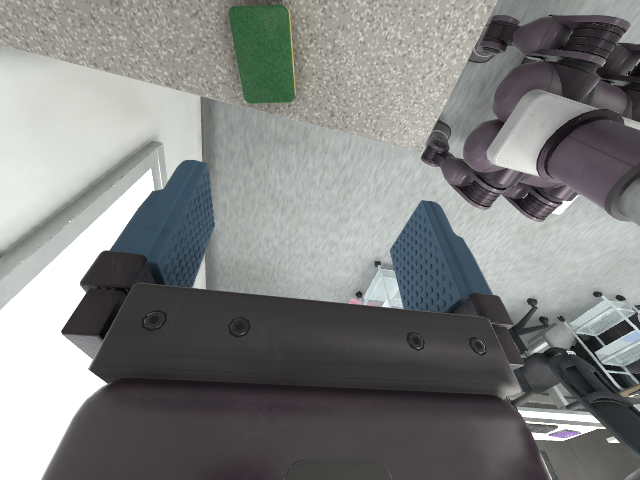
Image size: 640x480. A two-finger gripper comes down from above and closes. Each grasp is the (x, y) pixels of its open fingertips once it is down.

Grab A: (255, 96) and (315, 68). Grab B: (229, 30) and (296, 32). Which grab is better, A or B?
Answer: B

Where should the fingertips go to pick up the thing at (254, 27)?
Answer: [[231, 58], [302, 54]]

